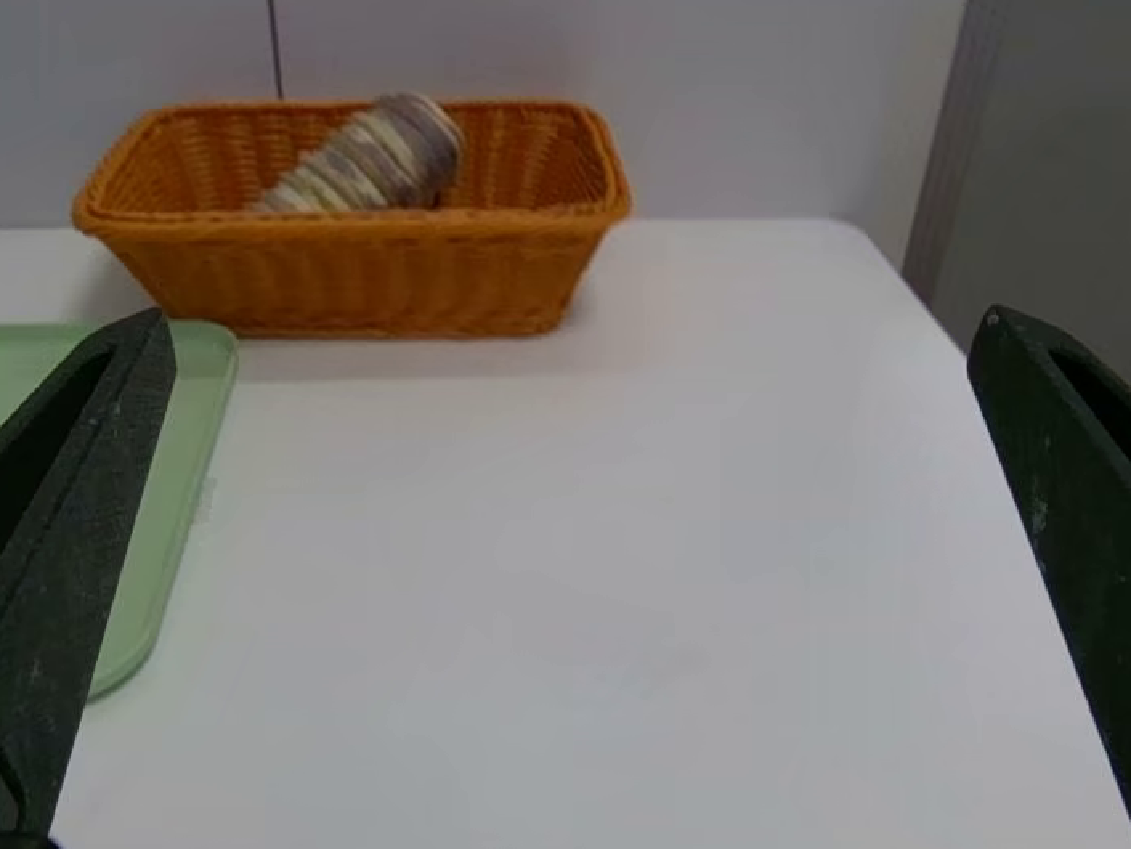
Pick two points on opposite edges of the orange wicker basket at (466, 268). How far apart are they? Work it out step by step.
Actual size ≈ 27.5 cm
Opposite edges: (74, 218), (618, 218)
Size in the image = 618 − 74 = 544 px
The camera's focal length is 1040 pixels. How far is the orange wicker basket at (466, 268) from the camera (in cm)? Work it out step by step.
Depth = focal length × actual size ÷ size in the image = 1040 × 27.5 ÷ 544 = 52.6 cm
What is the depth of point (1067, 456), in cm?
9.7
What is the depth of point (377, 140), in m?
0.580
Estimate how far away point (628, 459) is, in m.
0.502
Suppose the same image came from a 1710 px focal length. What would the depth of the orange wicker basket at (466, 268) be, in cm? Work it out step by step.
Depth = focal length × actual size ÷ size in the image = 1710 × 27.5 ÷ 544 = 86.4 cm
